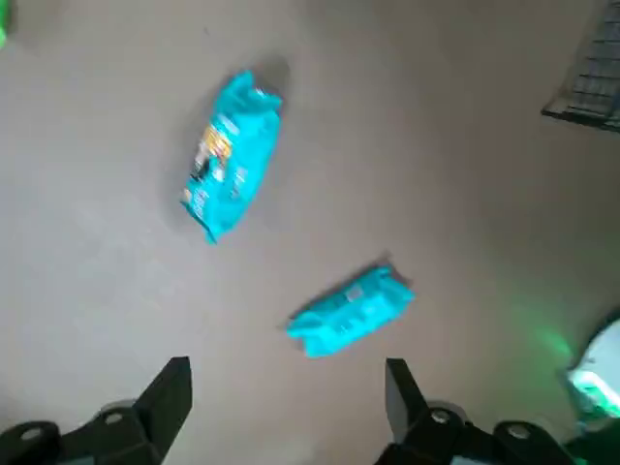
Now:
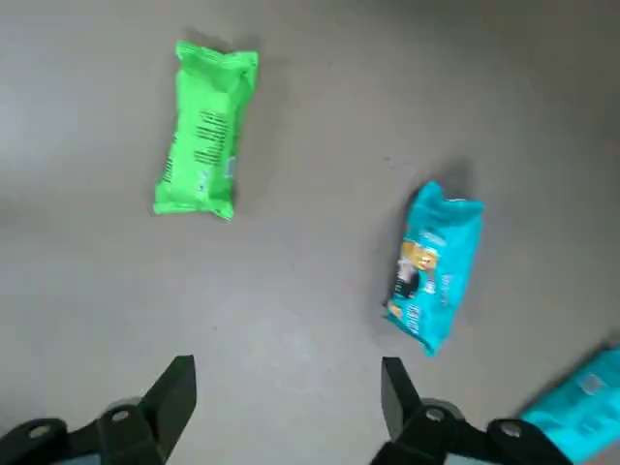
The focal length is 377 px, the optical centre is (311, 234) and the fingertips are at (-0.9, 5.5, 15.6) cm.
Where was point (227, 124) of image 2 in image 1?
out of view
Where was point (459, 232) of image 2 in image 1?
[253, 122]
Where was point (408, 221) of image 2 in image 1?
[214, 105]
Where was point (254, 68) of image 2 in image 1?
out of view
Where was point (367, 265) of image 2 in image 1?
[171, 145]
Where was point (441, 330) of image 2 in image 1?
[225, 220]
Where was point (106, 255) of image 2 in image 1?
out of view
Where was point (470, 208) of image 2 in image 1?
[270, 102]
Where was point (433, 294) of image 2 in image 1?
[222, 182]
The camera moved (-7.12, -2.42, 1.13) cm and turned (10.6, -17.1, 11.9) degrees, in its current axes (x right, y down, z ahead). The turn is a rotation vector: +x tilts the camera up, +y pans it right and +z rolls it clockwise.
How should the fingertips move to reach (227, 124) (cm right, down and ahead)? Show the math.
Same point in image 1: out of view, so can't triangulate
Estimated depth ≈ 25.7 cm
Right of the camera = (x - centre x) × depth / focal length = (227 - 311) × 25.7 / 377 = -5.7 cm
Down from the camera = (y - centre y) × depth / focal length = (124 - 234) × 25.7 / 377 = -7.5 cm
Offset = (right, down, depth) - fingertips = (-5.7, -7.5, 25.7) - (-0.9, 5.5, 15.6) = (-4.8, -13.0, 10.1) cm
Between the fingers? no
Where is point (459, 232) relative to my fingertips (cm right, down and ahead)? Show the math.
Same point in image 1: (253, 122)
Lens distortion: small
With the camera's turn undone = (253, 122) rotated by (-10.6, 17.1, -11.9) degrees = (352, 197)
Parallax in x = 352 - 459 = -107 px
Pixels from centre = 352 - 311 = 41 px
Depth = (focal length × move right - pixels from centre × move ahead) / parallax = (377 × (-7.12) - 41 × 1.13) / (-107) = (-2684.24 - 46.33) / (-107) = -2730.57 / (-107) = 25.5 cm
Right of the camera = (x - centre x) × depth / focal length = (459 - 311) × 25.5 / 377 = 10.0 cm
Down from the camera = (y - centre y) × depth / focal length = (232 - 234) × 25.5 / 377 = -0.1 cm
Offset = (right, down, depth) - fingertips = (10.0, -0.1, 25.5) - (-0.9, 5.5, 15.6) = (10.9, -5.6, 9.9) cm
Between the fingers? no
